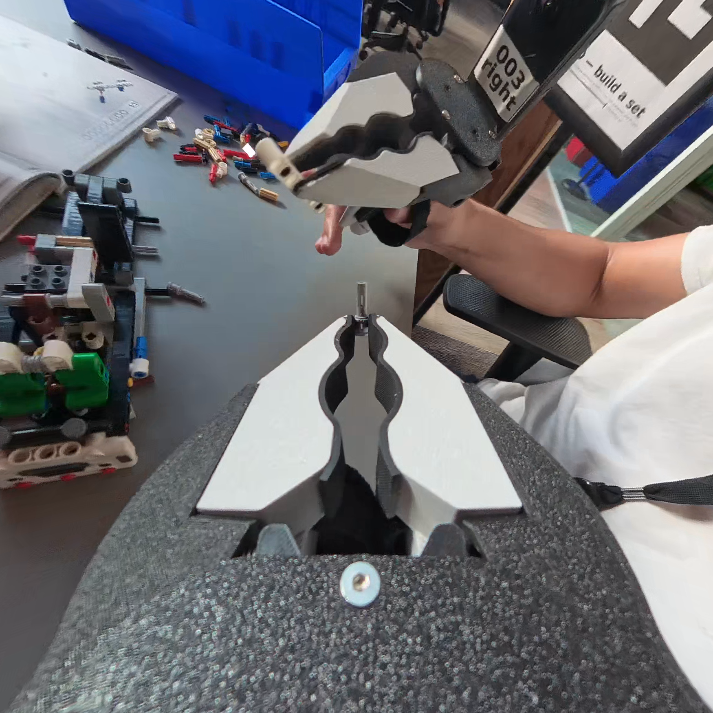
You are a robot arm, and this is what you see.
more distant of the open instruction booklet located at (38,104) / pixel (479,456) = The open instruction booklet located at (38,104)
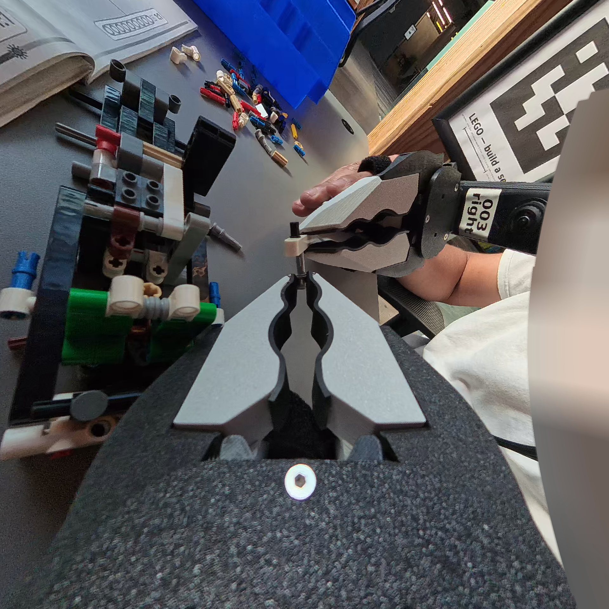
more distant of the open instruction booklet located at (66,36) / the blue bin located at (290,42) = The blue bin
